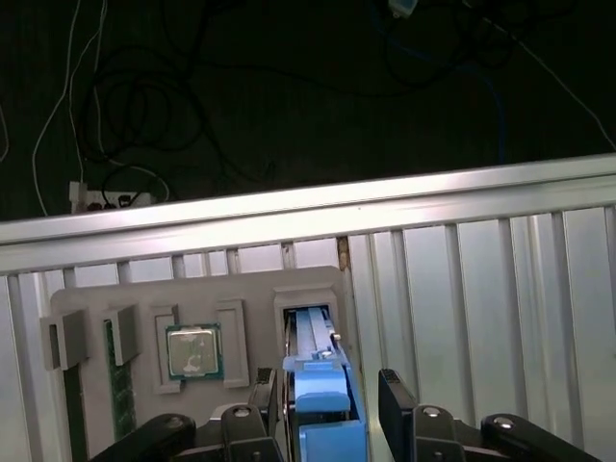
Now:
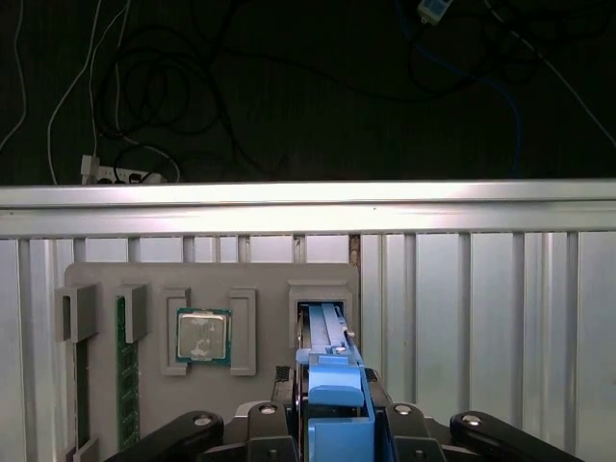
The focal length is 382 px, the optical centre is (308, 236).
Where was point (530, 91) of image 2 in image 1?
[508, 74]
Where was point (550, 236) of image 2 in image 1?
[535, 218]
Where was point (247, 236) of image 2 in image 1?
[235, 249]
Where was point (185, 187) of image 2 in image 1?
[170, 206]
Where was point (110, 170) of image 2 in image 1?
[98, 194]
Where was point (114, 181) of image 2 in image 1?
[103, 205]
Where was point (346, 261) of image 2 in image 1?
[333, 263]
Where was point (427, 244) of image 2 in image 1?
[415, 239]
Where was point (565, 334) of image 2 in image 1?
[560, 313]
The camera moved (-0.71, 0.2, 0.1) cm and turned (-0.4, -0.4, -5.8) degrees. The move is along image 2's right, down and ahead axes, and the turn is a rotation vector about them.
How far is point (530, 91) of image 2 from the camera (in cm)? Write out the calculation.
Same point in image 1: (508, 74)
Lens distortion: small
Corrected for the turn = (508, 74) rotated by (0.4, 0.4, 5.8) degrees = (528, 92)
Shift in x = 528 − 530 = -2 px, too small to triangulate
Depth by eye ≈ 109.7 cm
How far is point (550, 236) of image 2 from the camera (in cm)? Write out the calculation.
Same point in image 1: (535, 218)
Lens distortion: small
Corrected for the turn = (535, 218) rotated by (0.4, 0.4, 5.8) degrees = (539, 239)
Shift in x = 539 − 550 = -11 px
Pixels from centre = 539 − 308 = 231 px
Depth = (focal length × move right − pixels from centre × move ahead) / shift = (382 × (-0.71) − 231 × 0.1) / (-11) = (-271.22 − 23.1) / (-11) = -294.32 / (-11) = 26.8 cm
